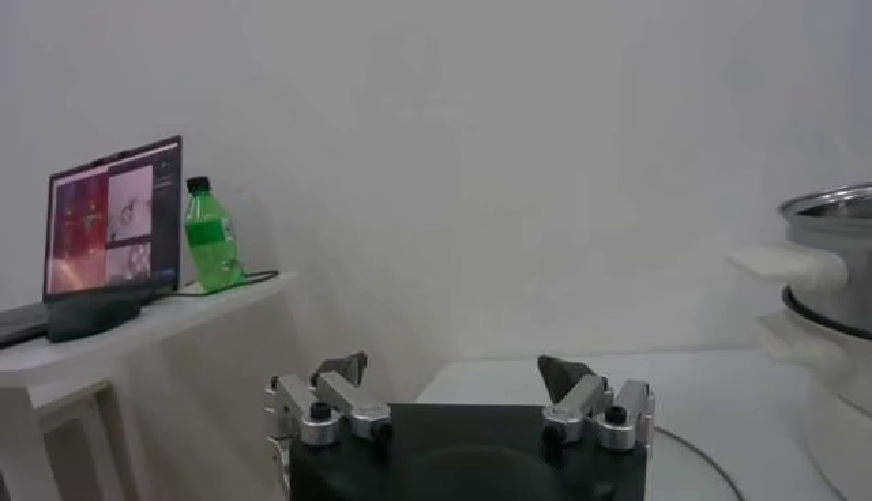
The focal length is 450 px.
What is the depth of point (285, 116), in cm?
81.2
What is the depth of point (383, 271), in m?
0.793
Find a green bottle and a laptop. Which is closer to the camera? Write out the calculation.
Green bottle: at (211, 237), depth ≈ 64.5 cm
Laptop: at (117, 232), depth ≈ 78.1 cm
Depths: 64.5 < 78.1
Closer to the camera: green bottle
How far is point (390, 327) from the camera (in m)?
0.810
